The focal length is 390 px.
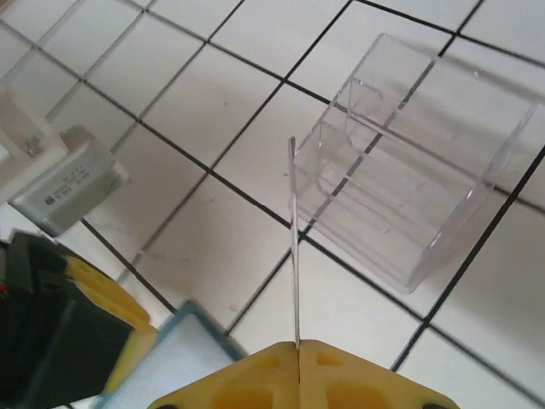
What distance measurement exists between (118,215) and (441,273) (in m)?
0.26

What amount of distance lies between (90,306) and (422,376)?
0.19 m

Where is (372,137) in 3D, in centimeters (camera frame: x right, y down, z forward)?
(7.5, -5.0, 29.3)

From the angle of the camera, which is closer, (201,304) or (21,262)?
(21,262)

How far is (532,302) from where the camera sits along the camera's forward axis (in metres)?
0.22

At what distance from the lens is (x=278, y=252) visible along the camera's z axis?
0.924 feet

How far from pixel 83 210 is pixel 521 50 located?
0.31 m

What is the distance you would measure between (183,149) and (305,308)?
6.84 inches

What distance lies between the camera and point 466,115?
27.8cm

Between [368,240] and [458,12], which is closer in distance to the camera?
[368,240]

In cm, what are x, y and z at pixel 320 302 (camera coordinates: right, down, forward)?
(3.2, 6.5, 25.9)

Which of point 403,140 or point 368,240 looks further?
point 403,140

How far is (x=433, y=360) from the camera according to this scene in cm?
22.6

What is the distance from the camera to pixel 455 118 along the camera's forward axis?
279 mm

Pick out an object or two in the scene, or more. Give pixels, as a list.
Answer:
- clear tray (409, 165)

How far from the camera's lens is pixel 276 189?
302 mm

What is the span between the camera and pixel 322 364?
0.252 feet

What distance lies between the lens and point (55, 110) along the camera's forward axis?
1.358 feet
